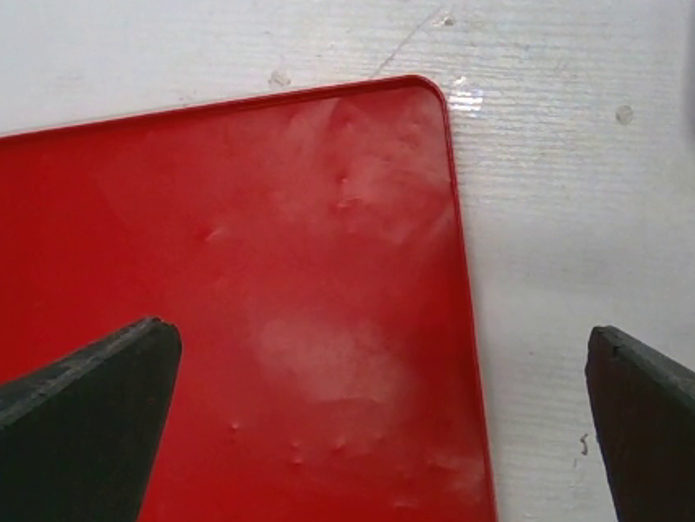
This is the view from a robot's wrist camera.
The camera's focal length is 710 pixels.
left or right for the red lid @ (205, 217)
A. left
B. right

A. left

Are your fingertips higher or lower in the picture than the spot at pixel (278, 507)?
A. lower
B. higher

B. higher

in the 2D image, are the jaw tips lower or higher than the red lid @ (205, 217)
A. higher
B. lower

B. lower

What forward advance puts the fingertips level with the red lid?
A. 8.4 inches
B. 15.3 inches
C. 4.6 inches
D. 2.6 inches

C. 4.6 inches

